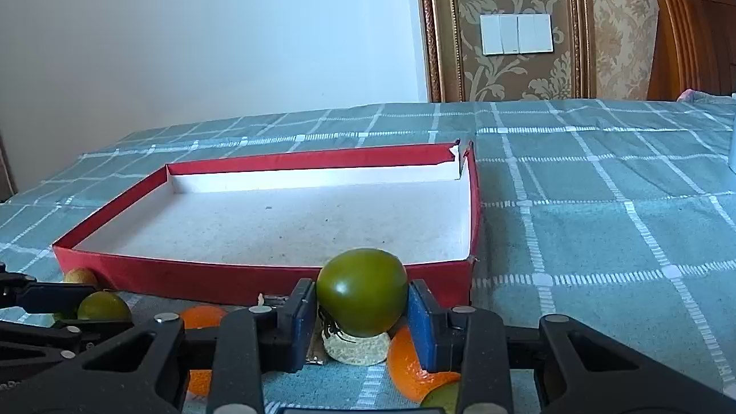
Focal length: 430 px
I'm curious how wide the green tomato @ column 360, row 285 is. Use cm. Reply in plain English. 2.9 cm or so.
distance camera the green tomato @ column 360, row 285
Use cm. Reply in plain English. Depth: 13.4 cm.
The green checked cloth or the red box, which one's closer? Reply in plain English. The green checked cloth is in front.
